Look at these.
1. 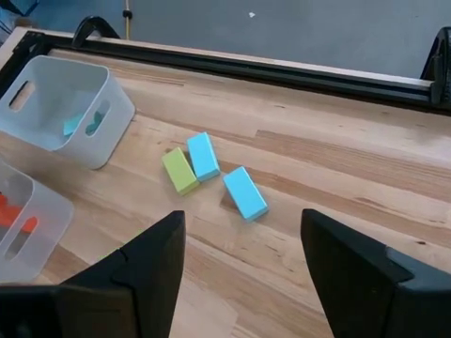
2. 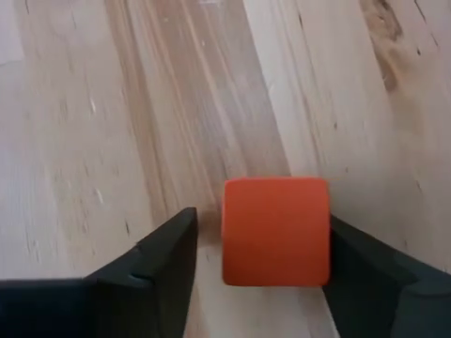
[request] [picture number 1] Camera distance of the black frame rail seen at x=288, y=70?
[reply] 414 mm
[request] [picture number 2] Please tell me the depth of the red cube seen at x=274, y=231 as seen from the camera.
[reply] 81 mm
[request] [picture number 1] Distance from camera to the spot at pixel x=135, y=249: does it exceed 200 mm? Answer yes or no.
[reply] no
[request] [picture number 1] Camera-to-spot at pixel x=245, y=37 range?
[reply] 1701 mm
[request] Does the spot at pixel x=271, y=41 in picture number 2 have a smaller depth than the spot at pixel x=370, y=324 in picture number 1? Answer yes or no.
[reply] no
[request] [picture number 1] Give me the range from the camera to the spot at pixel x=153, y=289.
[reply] 69 mm
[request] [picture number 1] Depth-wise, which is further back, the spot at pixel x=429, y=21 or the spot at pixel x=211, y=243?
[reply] the spot at pixel x=429, y=21
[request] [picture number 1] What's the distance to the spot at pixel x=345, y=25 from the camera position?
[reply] 1518 mm
